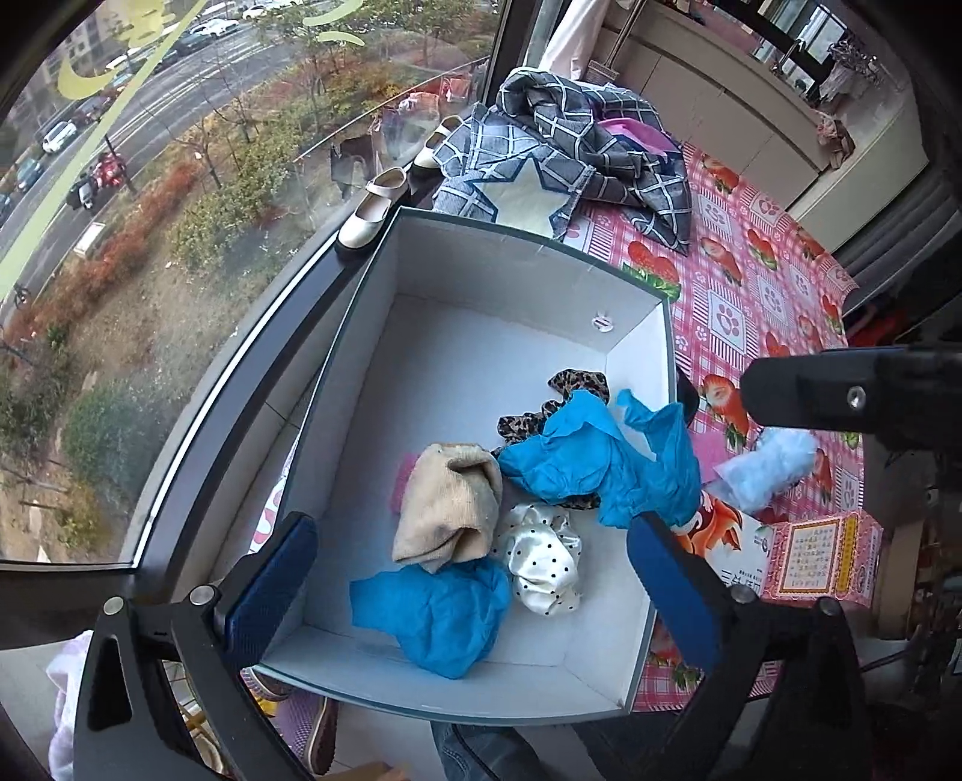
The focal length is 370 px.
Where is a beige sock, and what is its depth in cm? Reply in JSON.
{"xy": [451, 511], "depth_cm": 18.1}
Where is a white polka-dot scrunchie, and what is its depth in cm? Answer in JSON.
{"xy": [541, 559], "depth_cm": 20.6}
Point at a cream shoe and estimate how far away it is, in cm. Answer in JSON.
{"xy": [373, 210], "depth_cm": 71.2}
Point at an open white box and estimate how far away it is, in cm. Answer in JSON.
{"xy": [481, 288], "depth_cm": 28.4}
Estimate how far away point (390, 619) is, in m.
0.179
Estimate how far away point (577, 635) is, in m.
0.232
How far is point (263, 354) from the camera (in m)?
0.646
